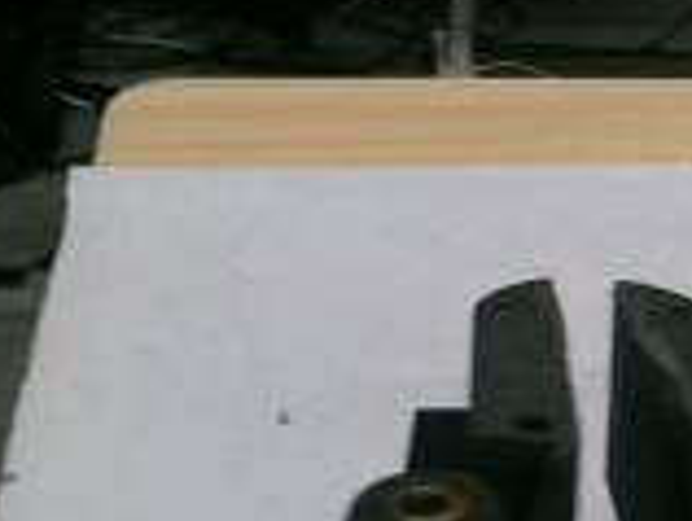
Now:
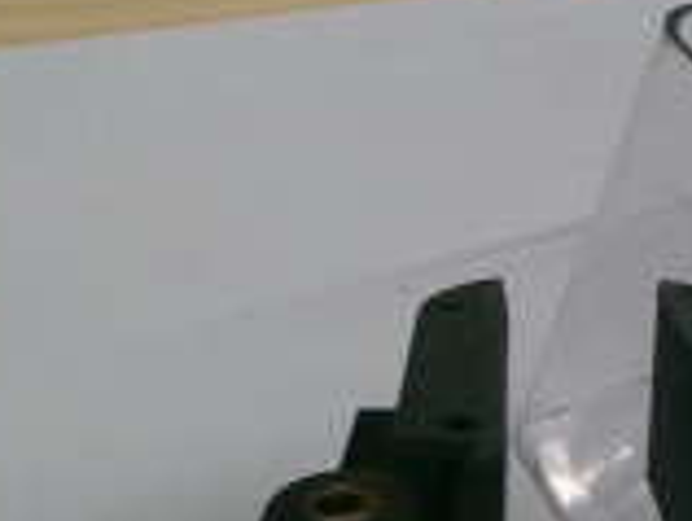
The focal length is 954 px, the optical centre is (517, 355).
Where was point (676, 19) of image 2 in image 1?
moved
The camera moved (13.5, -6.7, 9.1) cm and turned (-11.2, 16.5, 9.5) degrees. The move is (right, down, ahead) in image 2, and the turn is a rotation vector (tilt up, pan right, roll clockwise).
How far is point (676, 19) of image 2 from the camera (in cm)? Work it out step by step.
In image 1: it moved, so can't triangulate
Depth ~ 12.8 cm
